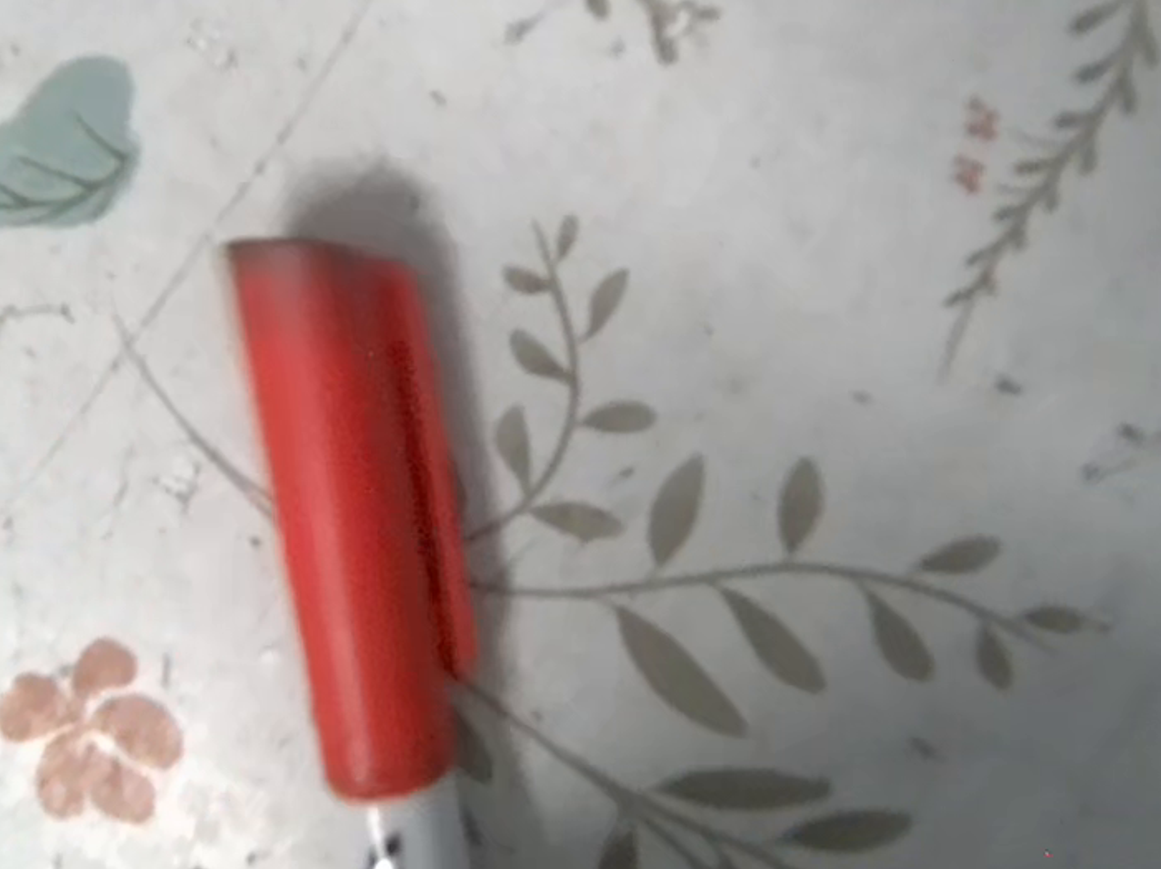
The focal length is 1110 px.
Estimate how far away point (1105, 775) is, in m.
0.09
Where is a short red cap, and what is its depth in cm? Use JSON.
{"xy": [361, 561], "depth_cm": 8.5}
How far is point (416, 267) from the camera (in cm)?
9.4
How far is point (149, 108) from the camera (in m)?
0.10
